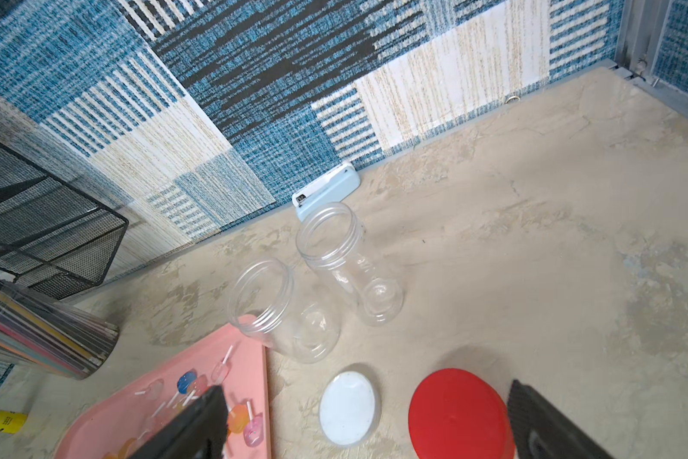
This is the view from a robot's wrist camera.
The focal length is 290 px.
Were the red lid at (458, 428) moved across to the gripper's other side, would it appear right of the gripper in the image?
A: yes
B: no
B: no
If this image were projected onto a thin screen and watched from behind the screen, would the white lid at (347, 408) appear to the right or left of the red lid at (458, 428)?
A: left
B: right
B: right
